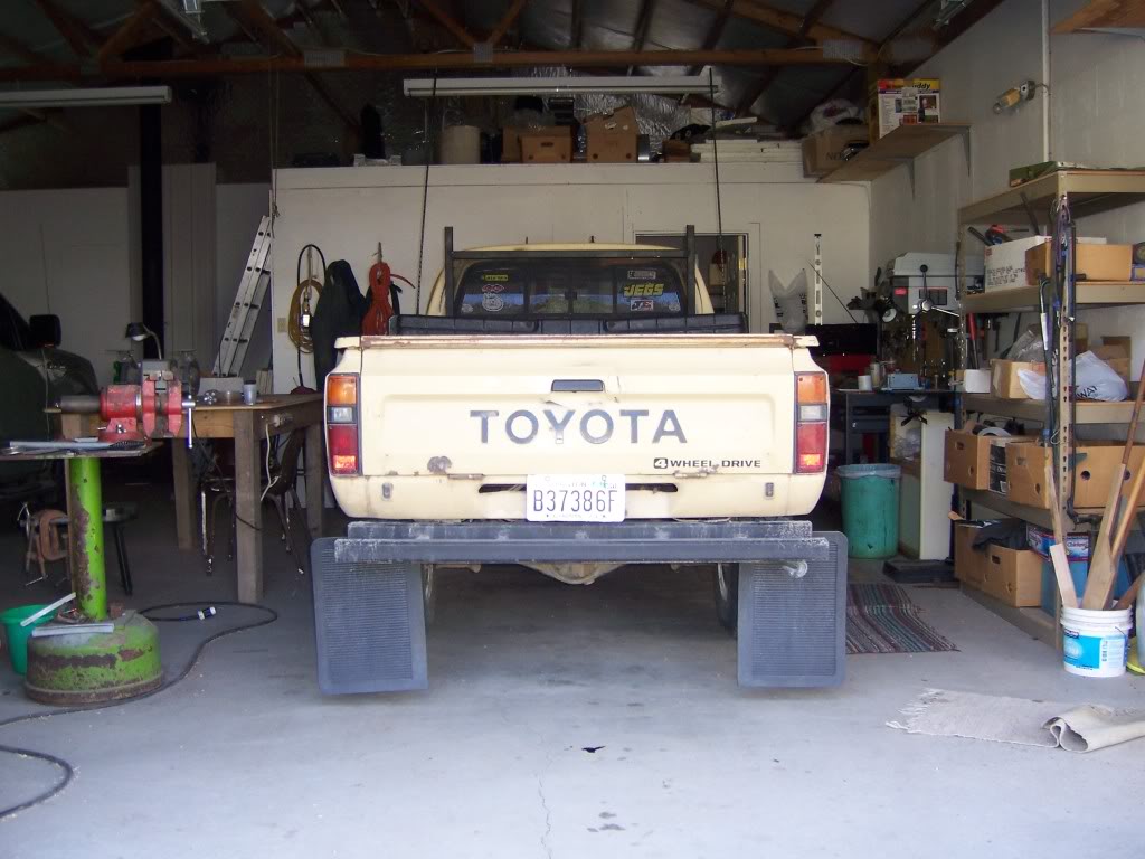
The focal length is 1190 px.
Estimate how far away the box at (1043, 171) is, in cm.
482.2
